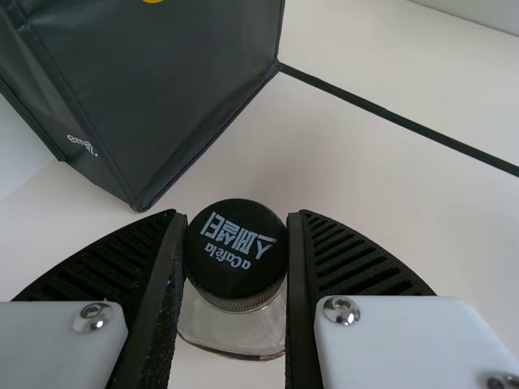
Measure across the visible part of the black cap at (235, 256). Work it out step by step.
True span ~ 4.1 cm
Edge pixels: (235, 199), (235, 309)
Span in the image = 309 - 199 = 110 px
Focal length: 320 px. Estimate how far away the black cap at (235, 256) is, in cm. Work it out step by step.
Distance from the camera = focal length * true span / span in the image = 320 * 4.1 / 110 = 11.9 cm
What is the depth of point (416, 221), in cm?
33.6
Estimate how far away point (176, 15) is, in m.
0.240
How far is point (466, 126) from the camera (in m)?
0.409
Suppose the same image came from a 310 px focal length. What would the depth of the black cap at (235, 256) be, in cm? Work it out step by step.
Distance from the camera = focal length * true span / span in the image = 310 * 4.1 / 110 = 11.6 cm
